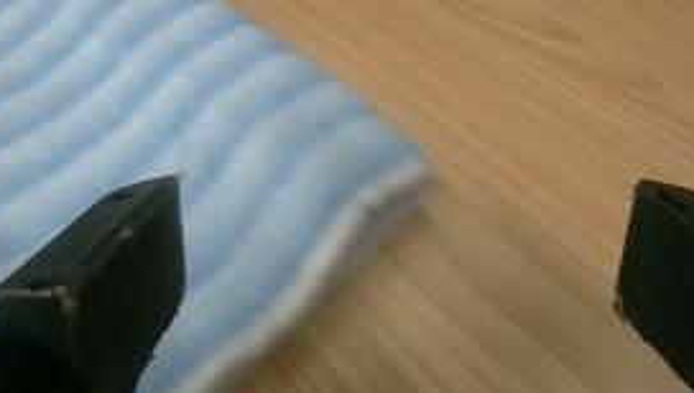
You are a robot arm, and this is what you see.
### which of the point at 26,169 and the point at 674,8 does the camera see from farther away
The point at 674,8.

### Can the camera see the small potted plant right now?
No.

